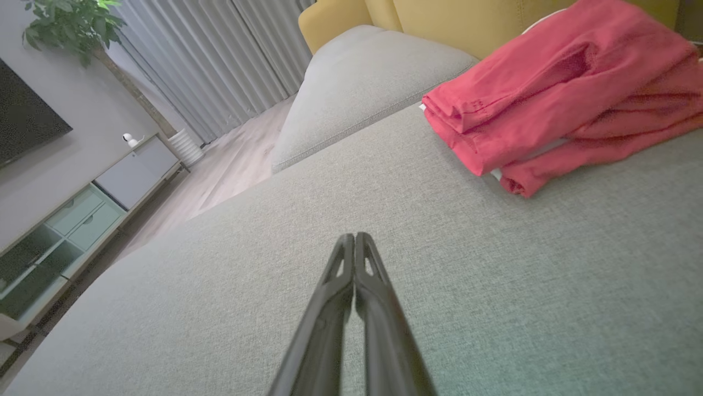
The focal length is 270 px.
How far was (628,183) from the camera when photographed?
16.4 cm

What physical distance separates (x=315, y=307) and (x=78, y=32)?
3.84 m

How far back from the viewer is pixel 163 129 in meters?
3.04

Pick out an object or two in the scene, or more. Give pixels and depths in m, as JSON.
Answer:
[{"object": "low cabinet", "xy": [83, 220], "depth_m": 1.806}]

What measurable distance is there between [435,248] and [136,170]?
9.588 feet

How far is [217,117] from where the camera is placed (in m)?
3.72

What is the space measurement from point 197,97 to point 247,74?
2.516 ft

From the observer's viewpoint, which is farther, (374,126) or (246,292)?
(374,126)

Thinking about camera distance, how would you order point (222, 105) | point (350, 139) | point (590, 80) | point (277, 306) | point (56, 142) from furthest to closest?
point (222, 105)
point (56, 142)
point (350, 139)
point (277, 306)
point (590, 80)

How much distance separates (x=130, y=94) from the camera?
2.92 m

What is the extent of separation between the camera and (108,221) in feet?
6.44

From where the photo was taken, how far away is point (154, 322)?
0.29m

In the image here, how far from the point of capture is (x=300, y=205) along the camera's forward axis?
315mm

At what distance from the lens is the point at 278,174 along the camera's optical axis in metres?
0.46

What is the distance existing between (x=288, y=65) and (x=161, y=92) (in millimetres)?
1716

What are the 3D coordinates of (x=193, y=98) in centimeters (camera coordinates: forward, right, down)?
(356.0, -211.5, -162.0)

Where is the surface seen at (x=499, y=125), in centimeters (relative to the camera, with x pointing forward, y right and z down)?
(18.5, 10.2, -6.5)

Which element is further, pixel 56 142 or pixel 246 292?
pixel 56 142
